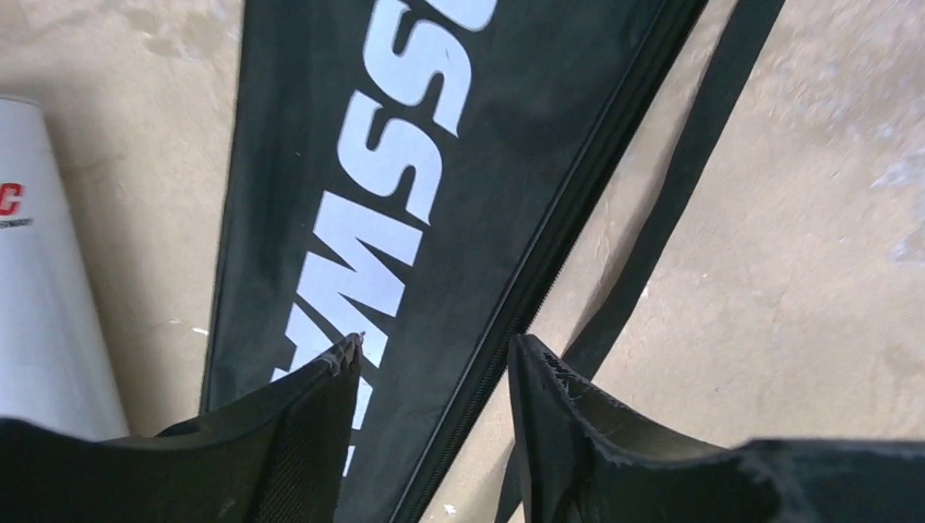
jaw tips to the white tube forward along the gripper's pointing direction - 0.7 centimetres
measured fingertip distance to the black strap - 14.8 centimetres
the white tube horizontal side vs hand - left
